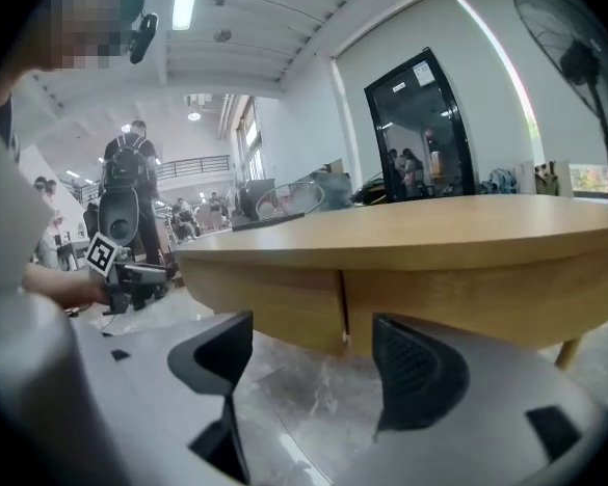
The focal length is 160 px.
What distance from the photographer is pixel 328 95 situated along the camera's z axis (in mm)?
1484

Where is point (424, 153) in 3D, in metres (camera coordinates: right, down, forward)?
(0.465, -0.347, 0.455)

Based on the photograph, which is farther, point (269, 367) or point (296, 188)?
point (296, 188)

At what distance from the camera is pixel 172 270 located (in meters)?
1.542

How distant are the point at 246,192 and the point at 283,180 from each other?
0.870 metres

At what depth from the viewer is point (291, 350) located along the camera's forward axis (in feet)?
1.731

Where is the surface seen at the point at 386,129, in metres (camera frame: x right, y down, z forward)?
(0.366, -0.512, 0.552)

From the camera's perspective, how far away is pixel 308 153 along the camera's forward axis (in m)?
2.144

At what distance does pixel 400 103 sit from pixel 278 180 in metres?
2.982

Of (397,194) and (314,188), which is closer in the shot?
(397,194)

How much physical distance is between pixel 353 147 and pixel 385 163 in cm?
128.4

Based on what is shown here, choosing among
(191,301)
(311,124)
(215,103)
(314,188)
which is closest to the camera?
(191,301)

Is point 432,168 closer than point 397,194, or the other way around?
point 432,168

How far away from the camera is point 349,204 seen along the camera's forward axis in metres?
1.662

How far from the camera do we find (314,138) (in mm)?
1946

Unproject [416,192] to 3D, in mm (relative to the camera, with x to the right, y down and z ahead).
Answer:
(462, -206, 539)

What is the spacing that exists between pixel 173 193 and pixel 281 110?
224.00 inches

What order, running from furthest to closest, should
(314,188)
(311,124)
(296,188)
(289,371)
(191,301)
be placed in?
1. (311,124)
2. (296,188)
3. (314,188)
4. (191,301)
5. (289,371)

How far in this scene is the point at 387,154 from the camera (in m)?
0.592

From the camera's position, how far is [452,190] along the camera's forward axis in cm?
41.0

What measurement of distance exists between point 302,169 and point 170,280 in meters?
2.387

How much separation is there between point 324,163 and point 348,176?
0.482 metres

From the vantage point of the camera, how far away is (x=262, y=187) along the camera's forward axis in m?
2.574
